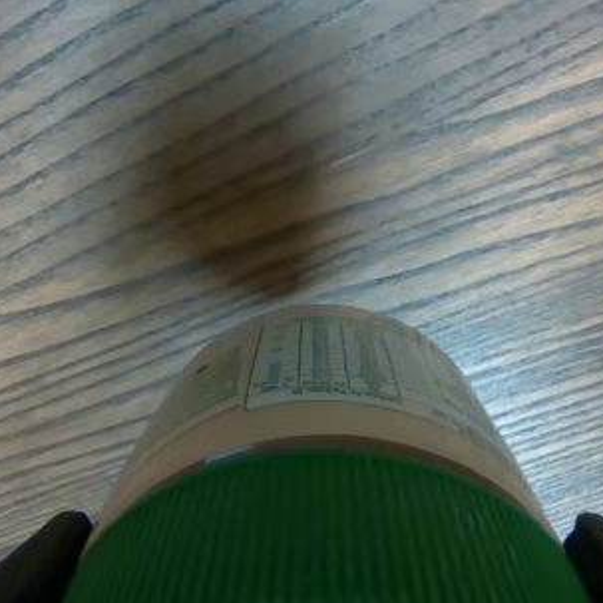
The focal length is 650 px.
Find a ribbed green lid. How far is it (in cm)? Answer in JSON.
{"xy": [313, 564], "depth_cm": 5.6}
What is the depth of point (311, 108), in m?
0.162
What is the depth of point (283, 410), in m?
0.077
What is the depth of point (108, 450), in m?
0.196
